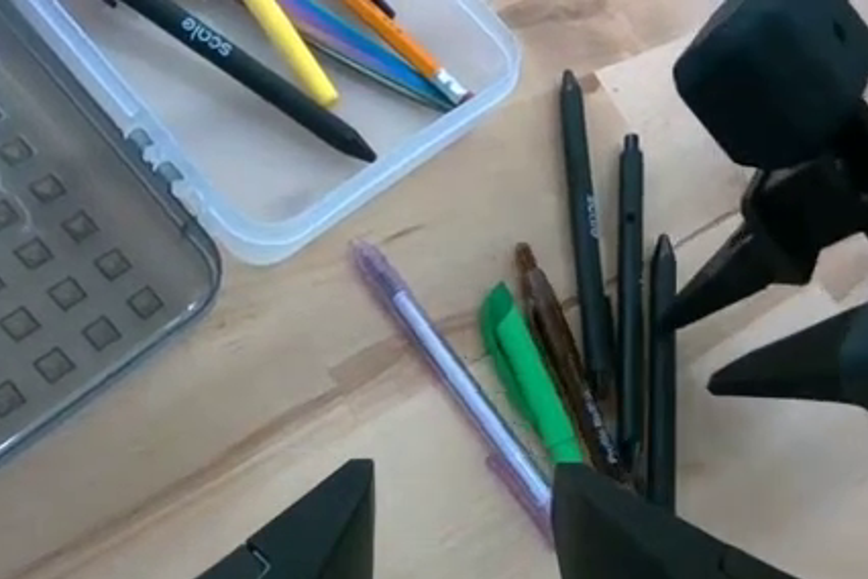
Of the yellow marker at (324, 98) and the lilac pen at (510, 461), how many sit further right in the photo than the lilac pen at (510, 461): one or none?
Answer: none
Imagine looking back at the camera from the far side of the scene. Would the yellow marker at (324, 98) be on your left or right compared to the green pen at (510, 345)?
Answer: right
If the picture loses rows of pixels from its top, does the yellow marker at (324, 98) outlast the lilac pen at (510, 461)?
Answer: no
